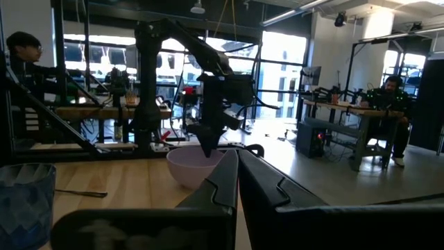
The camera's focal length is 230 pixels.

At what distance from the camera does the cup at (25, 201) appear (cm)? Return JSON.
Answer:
{"value_cm": 31.4}
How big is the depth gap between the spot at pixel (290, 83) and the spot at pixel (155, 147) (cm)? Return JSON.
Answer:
{"value_cm": 438.5}
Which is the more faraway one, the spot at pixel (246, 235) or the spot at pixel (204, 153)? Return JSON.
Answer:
{"value": "spot at pixel (204, 153)"}
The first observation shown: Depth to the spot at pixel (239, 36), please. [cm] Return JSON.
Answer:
{"value_cm": 475.3}
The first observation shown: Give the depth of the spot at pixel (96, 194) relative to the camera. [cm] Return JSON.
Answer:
{"value_cm": 50.0}
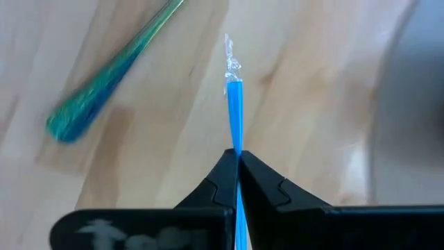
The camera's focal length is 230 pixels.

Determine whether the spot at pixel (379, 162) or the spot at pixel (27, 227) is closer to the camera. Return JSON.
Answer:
{"value": "spot at pixel (27, 227)"}
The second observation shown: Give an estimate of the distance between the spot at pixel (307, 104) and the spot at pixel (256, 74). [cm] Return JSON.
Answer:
{"value_cm": 4.5}
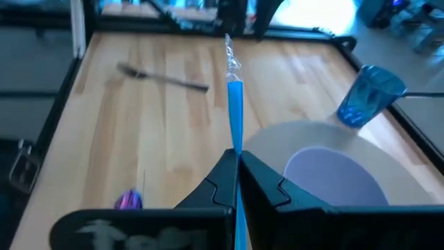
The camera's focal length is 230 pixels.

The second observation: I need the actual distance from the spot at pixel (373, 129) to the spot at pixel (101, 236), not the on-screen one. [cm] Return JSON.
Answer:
{"value_cm": 20.5}
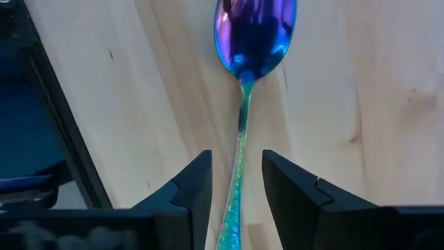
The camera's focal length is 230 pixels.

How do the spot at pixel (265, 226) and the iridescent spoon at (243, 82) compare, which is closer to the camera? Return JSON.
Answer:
{"value": "iridescent spoon at (243, 82)"}
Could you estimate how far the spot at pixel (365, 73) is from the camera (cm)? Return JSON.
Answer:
{"value_cm": 13.5}
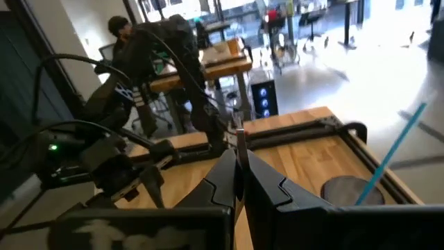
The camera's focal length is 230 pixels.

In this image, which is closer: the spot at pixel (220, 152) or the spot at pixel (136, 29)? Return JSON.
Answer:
{"value": "spot at pixel (136, 29)"}
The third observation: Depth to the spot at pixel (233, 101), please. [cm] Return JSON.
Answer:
{"value_cm": 10.0}
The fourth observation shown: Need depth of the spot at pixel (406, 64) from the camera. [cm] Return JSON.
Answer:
{"value_cm": 13.2}
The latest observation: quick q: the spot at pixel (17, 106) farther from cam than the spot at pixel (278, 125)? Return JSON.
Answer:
{"value": true}
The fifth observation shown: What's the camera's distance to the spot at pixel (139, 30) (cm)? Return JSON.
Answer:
{"value_cm": 44.9}
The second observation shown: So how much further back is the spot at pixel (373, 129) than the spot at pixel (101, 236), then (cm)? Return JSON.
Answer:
{"value_cm": 14.7}
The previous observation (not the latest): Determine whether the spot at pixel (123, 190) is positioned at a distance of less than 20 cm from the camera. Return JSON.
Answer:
{"value": true}
